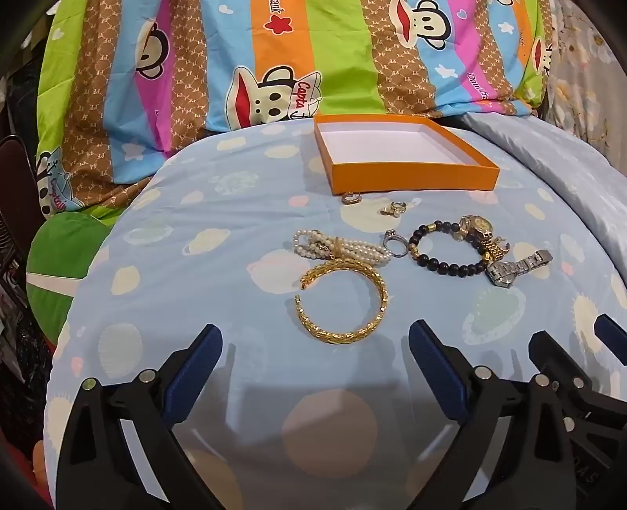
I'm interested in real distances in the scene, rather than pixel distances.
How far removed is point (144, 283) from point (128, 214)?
0.478ft

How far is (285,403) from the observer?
107 millimetres

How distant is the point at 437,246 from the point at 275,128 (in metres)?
0.353

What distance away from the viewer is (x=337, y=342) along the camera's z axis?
12.8cm

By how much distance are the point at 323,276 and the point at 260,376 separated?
77 mm

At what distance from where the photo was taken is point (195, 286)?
0.163 metres

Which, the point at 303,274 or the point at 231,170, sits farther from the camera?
the point at 231,170

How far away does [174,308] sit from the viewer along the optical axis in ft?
0.490

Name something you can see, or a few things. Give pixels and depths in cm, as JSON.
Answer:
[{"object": "pale blue planet-print sheet", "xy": [235, 220], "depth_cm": 21.3}]

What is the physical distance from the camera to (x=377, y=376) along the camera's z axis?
11.4 centimetres

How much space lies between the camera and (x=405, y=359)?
118mm

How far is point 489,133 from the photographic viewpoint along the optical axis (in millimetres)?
364

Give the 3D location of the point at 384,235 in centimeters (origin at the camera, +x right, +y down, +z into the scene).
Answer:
(5.6, -1.5, 18.6)

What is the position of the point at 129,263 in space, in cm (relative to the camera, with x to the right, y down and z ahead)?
(-17.6, 0.8, 18.3)

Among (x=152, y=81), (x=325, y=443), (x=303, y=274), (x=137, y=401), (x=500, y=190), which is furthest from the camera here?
(x=152, y=81)

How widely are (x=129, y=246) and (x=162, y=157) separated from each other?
38.7 centimetres

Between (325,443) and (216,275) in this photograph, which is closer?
(325,443)

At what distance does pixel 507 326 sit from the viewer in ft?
0.389
